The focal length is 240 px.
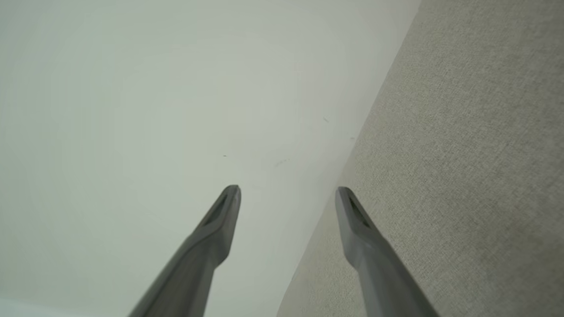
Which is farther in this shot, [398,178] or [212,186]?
[212,186]

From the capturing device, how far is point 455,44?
0.204m

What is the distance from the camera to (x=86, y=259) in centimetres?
87.1

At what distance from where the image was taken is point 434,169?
0.617 ft

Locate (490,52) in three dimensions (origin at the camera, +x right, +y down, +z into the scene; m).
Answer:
(0.147, -0.076, 0.163)

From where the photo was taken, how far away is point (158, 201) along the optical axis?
29.70 inches

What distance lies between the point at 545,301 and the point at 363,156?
237mm

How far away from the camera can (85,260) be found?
0.876m

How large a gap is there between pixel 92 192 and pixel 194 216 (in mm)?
301

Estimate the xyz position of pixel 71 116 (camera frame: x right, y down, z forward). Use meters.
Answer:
(-0.532, -0.106, 0.616)

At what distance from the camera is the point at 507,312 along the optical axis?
0.116 meters

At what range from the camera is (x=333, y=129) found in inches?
25.46

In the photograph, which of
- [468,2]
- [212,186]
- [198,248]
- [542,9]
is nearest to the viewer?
[198,248]

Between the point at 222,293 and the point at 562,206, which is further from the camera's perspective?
the point at 222,293

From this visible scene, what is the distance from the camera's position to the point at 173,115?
62.5 cm

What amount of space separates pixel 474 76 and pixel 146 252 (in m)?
1.004

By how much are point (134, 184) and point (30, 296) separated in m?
0.724

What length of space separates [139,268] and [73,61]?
2.360 feet

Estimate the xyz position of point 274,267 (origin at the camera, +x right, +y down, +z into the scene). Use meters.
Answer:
(-0.030, 0.406, 0.910)

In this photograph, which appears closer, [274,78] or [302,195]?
[274,78]

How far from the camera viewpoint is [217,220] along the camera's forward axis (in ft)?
0.297

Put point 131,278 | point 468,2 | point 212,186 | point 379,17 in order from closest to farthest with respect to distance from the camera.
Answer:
point 468,2
point 379,17
point 212,186
point 131,278

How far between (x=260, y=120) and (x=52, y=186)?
0.648 metres
